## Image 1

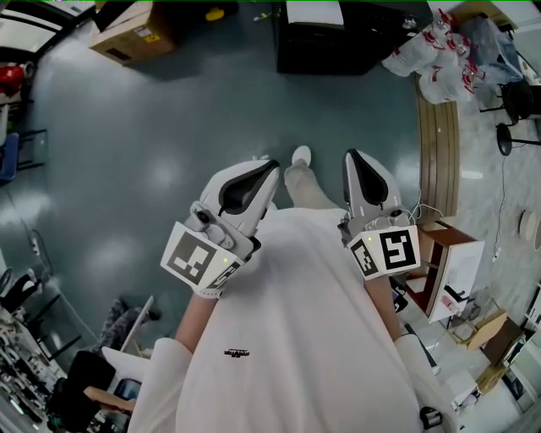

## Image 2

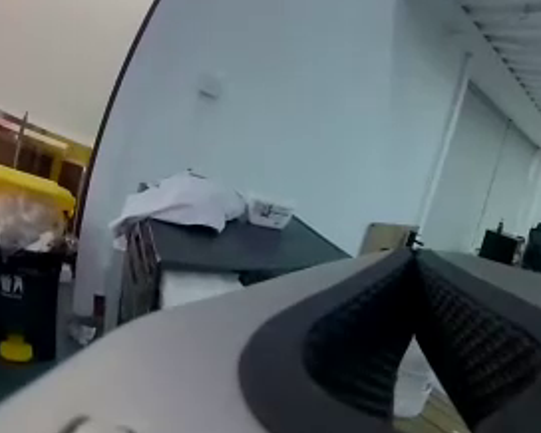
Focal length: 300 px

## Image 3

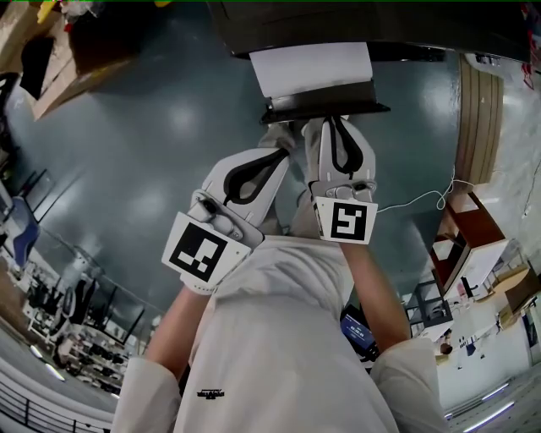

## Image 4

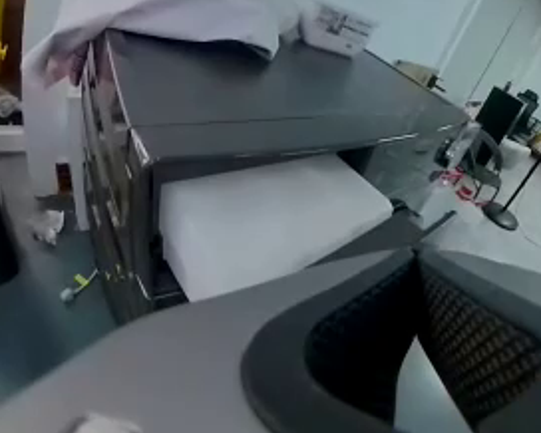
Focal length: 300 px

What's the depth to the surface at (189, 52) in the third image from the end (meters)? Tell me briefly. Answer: Somewhere near 1.30 m.
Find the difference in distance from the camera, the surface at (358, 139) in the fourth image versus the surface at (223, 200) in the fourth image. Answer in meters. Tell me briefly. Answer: 0.05 m farther.
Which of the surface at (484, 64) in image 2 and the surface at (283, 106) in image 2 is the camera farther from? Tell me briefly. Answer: The surface at (484, 64) in image 2 sits farther back.
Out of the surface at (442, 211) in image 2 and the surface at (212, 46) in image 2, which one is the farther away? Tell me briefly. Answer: The surface at (442, 211) in image 2, by depth.
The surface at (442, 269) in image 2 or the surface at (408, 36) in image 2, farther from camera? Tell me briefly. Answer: That would be the surface at (408, 36) in image 2.
